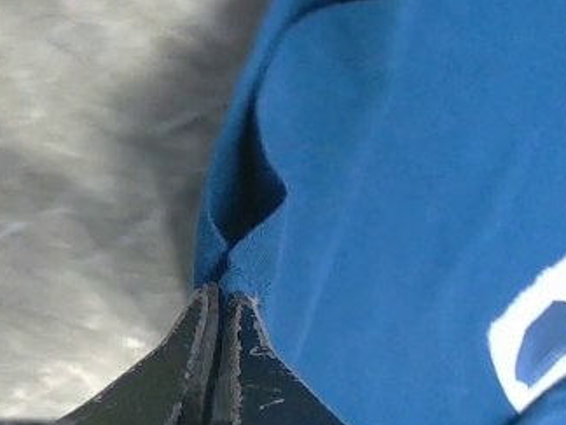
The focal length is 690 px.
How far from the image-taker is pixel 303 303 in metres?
0.282

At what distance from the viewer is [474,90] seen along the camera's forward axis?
0.284 meters

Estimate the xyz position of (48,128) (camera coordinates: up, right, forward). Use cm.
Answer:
(2.4, -6.8, 19.4)

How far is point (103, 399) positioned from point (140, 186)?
13.9cm

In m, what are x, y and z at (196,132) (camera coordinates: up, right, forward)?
(0.026, -0.028, 0.222)

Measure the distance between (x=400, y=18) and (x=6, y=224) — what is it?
14.9cm

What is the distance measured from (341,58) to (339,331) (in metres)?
0.127

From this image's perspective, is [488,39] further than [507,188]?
No

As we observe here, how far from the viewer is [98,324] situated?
235 millimetres

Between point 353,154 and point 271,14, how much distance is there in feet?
0.238

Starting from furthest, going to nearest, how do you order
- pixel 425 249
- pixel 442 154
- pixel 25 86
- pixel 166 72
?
pixel 425 249
pixel 442 154
pixel 166 72
pixel 25 86

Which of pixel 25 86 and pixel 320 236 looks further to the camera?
pixel 320 236

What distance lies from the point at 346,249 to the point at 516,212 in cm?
10.3

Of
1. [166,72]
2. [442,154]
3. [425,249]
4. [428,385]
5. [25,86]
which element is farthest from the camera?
[428,385]

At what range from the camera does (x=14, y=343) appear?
22.0cm

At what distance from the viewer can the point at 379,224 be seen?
0.290 m

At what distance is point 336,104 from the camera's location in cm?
24.4

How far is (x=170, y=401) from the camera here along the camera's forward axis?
0.281 feet

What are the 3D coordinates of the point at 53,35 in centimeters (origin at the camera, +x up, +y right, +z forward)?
(4.8, -6.2, 18.3)

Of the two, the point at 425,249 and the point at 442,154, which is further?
the point at 425,249

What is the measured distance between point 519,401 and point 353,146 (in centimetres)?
26.4

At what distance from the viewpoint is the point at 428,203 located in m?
0.301

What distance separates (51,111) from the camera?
0.192 meters
